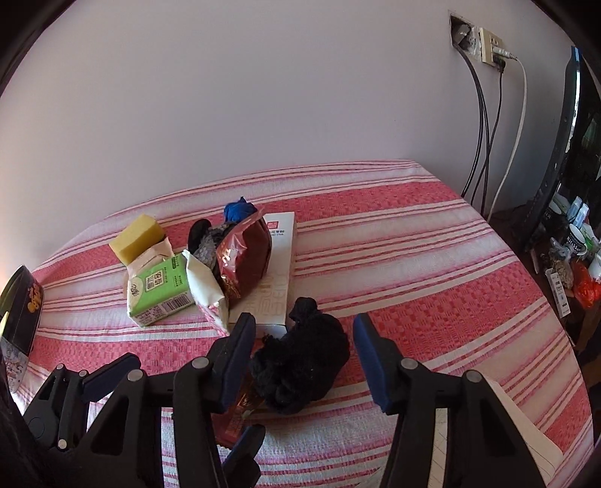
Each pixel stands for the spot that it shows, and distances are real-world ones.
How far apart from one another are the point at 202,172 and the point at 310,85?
19.5 cm

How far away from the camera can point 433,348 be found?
0.456ft

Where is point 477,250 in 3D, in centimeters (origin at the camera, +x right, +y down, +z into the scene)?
(18.3, -0.8, 19.2)

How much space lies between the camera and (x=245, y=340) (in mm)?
97

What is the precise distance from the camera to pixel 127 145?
22.7 cm

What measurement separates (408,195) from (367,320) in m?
0.221

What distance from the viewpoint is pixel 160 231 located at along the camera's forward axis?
0.803ft

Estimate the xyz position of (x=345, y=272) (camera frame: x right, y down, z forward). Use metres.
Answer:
(0.036, 0.012, 0.196)

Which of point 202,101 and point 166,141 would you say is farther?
point 166,141

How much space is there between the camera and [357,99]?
26.9 centimetres

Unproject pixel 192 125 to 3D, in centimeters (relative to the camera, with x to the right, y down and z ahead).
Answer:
(-14.8, -17.8, 24.5)

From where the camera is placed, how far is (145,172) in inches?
10.47

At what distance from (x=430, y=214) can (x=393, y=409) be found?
0.780ft

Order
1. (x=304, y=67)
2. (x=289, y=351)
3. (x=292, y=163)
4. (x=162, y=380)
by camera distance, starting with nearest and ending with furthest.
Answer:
(x=162, y=380) < (x=289, y=351) < (x=304, y=67) < (x=292, y=163)

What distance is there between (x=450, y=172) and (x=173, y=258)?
503mm

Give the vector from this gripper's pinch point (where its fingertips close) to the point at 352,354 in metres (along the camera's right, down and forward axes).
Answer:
(0.033, 0.030, 0.018)

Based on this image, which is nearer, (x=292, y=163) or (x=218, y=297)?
(x=218, y=297)

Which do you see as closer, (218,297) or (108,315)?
(218,297)

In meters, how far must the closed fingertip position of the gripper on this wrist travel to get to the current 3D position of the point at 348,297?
0.061

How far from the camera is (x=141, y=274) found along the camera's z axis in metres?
0.183

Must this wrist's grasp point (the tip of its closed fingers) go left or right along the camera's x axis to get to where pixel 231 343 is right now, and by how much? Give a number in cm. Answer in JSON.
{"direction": "left", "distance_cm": 3.0}

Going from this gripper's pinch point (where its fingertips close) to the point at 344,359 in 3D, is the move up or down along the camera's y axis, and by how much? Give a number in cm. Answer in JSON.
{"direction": "down", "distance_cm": 2.0}

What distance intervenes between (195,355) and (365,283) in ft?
0.488

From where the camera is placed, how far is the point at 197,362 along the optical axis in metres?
0.073

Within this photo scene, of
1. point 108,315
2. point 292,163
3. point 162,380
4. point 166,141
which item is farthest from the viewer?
point 292,163

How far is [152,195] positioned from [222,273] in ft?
0.824

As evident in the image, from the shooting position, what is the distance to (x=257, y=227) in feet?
0.467
